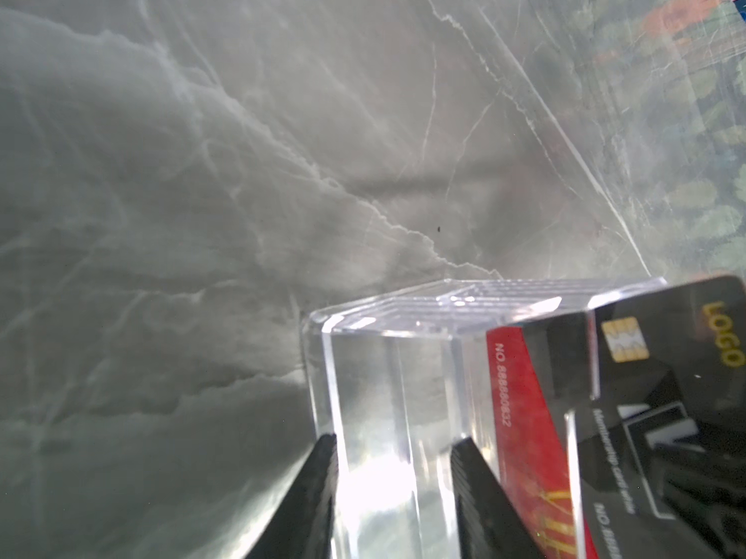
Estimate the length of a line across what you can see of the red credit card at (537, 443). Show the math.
Actual span ≈ 2.1 cm
Edge pixels: (497, 447), (560, 441)
Span in the image = √((560 − 497)² + (447 − 441)²) = 63 px
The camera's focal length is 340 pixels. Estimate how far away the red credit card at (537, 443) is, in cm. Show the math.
Distance from the camera = focal length × actual span ÷ span in the image = 340 × 2.1 ÷ 63 = 11.3 cm
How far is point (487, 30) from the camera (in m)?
0.150
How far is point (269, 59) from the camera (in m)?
0.098
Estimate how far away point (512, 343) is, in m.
0.112
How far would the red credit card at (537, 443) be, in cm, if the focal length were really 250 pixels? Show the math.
Distance from the camera = focal length × actual span ÷ span in the image = 250 × 2.1 ÷ 63 = 8.3 cm
